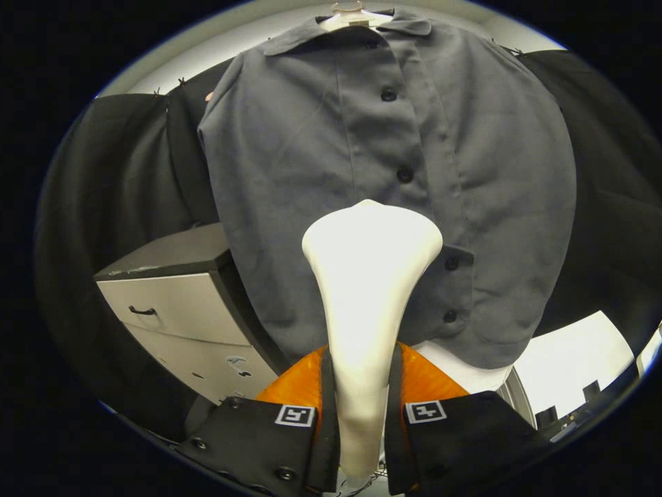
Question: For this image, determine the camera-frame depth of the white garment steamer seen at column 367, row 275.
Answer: ~5.1 inches

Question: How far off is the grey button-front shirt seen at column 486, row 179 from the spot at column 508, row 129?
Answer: ~3.4 inches

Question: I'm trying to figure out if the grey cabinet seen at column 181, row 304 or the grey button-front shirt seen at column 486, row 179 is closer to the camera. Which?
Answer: The grey button-front shirt

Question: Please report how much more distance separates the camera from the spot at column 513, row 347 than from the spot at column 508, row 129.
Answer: ~1.9 inches

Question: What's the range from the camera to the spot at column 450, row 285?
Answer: ~8.3 inches

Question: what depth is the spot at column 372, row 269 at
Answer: ~5.1 inches

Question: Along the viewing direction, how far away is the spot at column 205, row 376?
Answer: ~16.6 inches

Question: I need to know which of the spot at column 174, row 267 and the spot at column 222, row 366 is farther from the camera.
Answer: The spot at column 222, row 366

